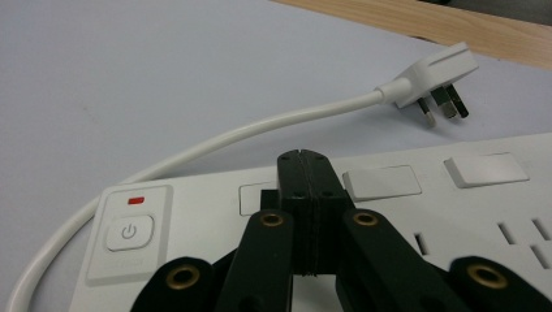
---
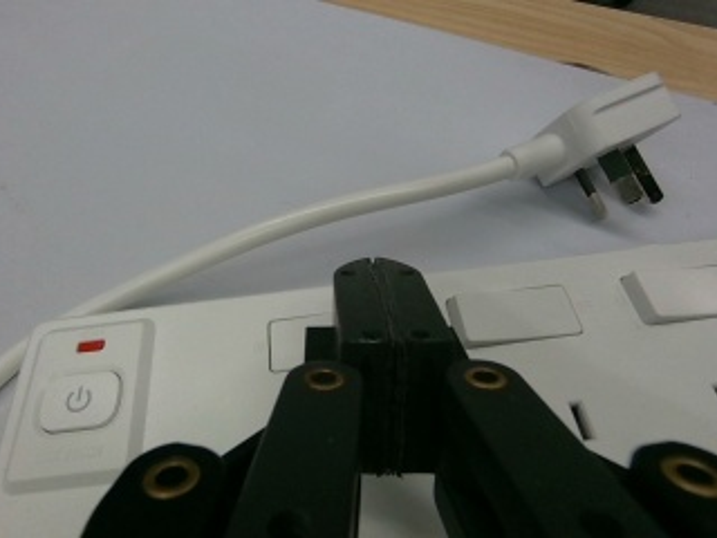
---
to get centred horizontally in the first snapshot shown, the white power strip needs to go right.
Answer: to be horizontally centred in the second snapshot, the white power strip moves right.
